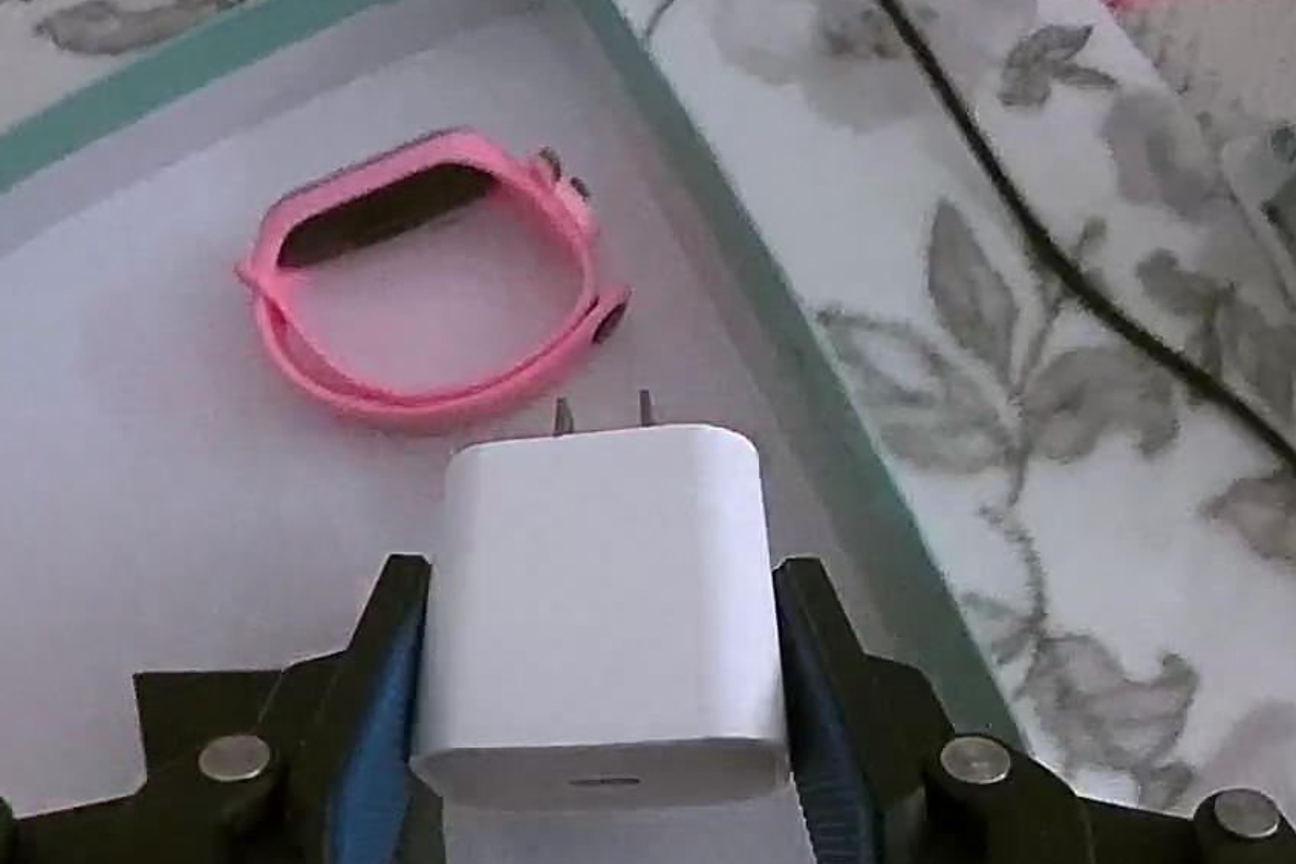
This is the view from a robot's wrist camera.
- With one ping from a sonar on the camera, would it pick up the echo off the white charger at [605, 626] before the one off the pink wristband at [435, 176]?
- Yes
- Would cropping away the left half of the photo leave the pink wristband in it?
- No
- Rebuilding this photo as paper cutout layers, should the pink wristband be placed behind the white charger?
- Yes
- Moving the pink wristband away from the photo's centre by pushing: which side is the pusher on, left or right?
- Right
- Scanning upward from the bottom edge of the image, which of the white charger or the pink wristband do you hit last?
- The pink wristband
